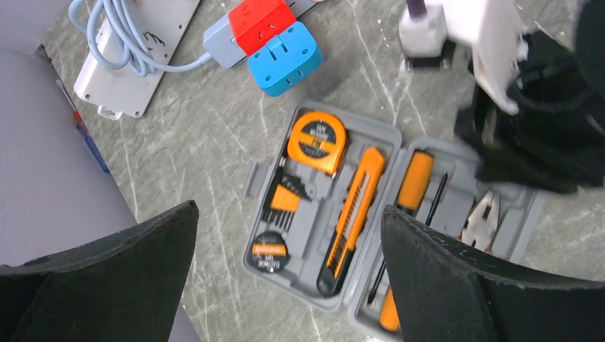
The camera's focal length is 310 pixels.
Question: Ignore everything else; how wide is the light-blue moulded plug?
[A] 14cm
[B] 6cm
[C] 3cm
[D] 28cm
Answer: B

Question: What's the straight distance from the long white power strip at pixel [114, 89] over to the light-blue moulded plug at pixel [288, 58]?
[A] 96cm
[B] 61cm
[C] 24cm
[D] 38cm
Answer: C

